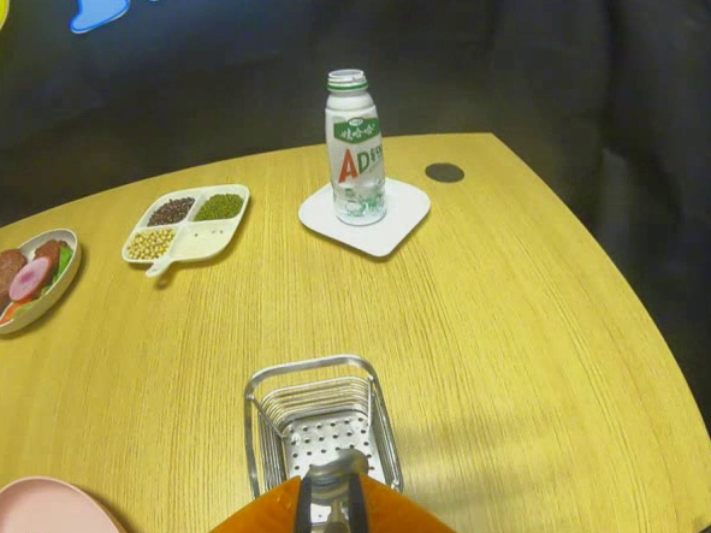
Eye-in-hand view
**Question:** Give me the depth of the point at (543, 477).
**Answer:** 20.2cm.

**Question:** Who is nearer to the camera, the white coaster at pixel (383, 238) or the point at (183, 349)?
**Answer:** The point at (183, 349).

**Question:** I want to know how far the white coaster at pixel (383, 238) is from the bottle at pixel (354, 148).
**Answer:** 10.9cm.

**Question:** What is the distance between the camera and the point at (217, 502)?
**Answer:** 20.4cm.

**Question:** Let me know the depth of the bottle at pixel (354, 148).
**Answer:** 36.0cm.

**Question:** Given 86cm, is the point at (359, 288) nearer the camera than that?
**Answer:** Yes.

